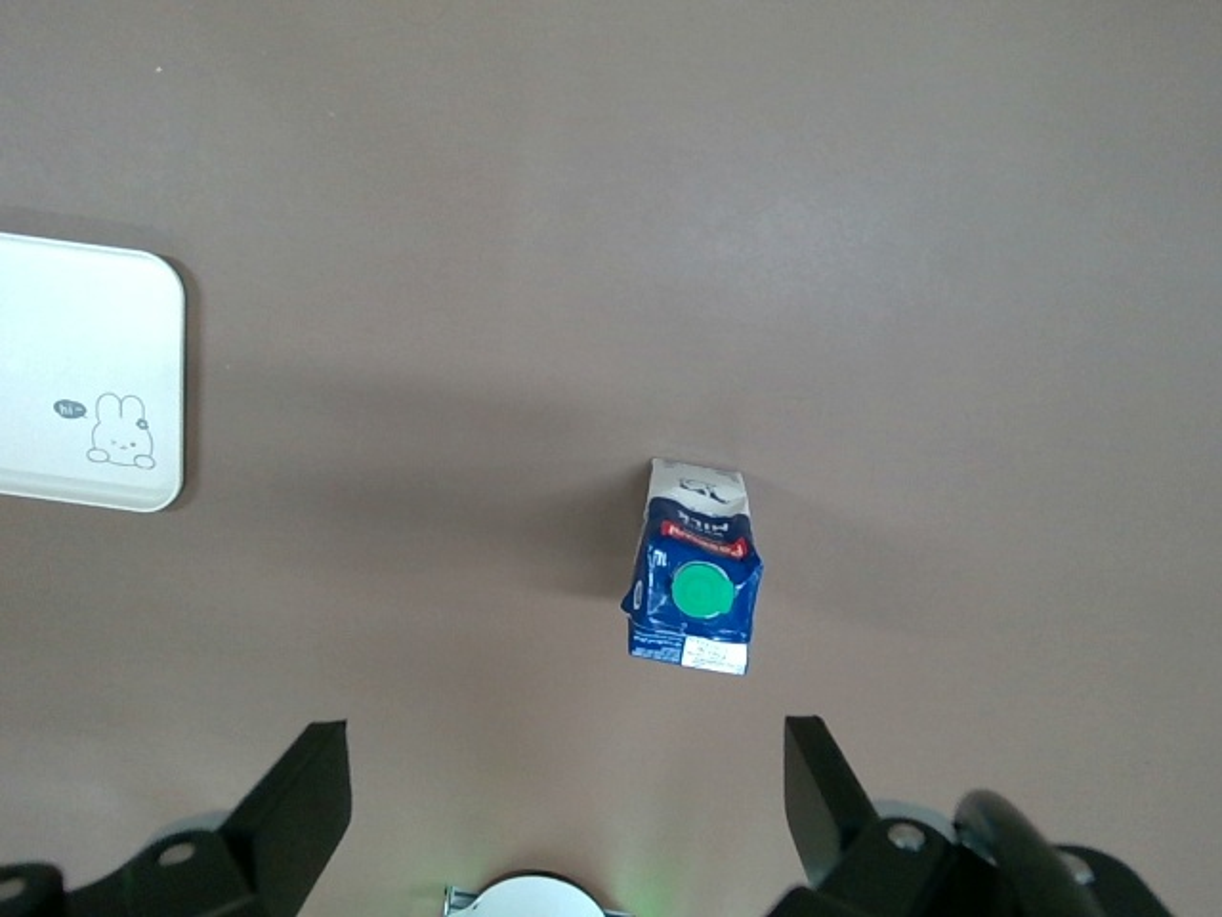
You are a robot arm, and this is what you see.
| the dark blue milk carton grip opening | 74 millimeters |
